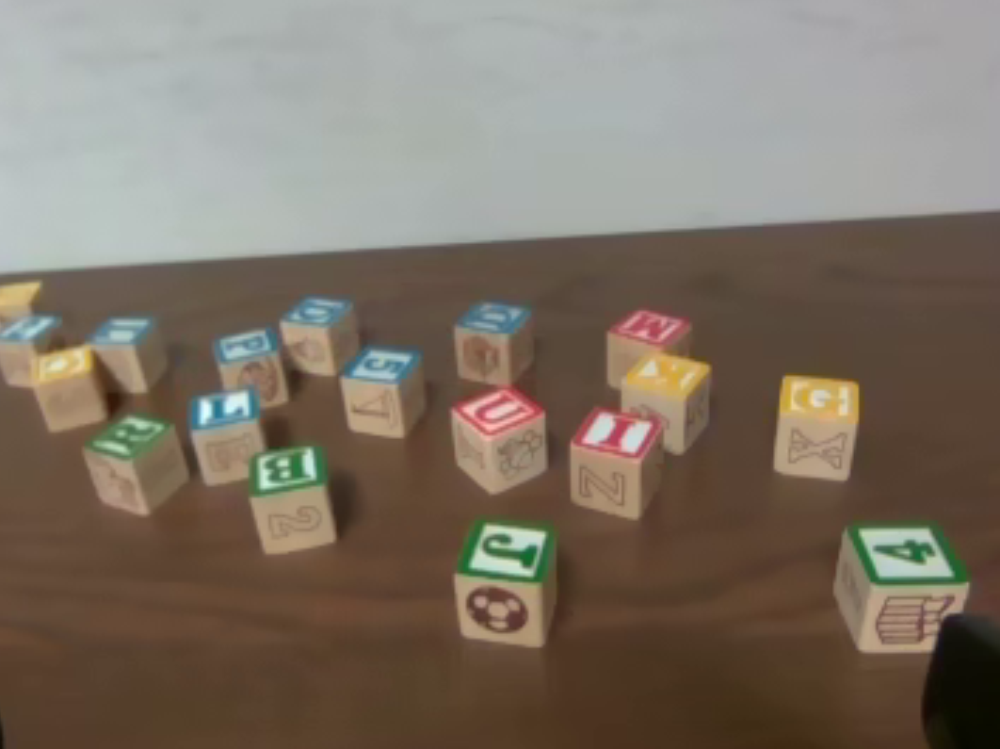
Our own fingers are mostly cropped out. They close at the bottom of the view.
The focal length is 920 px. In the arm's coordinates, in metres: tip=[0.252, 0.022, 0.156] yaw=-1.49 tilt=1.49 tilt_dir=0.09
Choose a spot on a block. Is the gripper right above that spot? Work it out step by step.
Block: at (902, 575)
Where the gripper would land: below the image
Gap right in the image ≈ 0.134 m
Gap up in the image ≈ 0.156 m
Image right, in the arm's axes = (cos(yaw), sin(yaw)) = (cos(-1.49), sin(-1.49)) = (0.081, -0.997)
Image up, in the arm's axes = (-sin(yaw), cos(yaw)) = (0.997, 0.081)
Move = gap right × image right + gap up × image up = 0.134 × (0.081, -0.997) + 0.156 × (0.997, 0.081) = (0.166, -0.121) m
New position = tip + move = (0.252, 0.022) + (0.166, -0.121) = (0.418, -0.099) m
Length of the move = √(0.166² + (-0.121)²) = 0.205 m
Lined up (within 0.02 m)? 0.205 ≥ 0.02, so no
